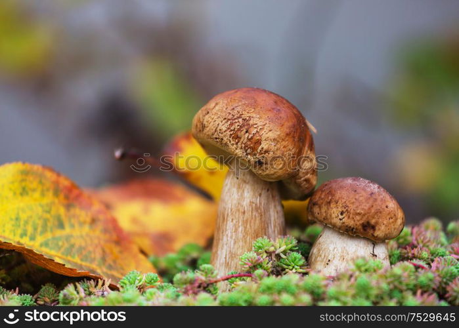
[request] Ignore everything else; how wide is the large brown mushroom located at (255,165) (inches)? Digits only.
[reply] 2.4
[request] how long is the large brown mushroom located at (255,165)
Give it in inches. Digits only.
[reply] 3.9
[request] Please report the distance between the lens and the large brown mushroom located at (255,165). Give it in inches. Digits only.
[reply] 14.4
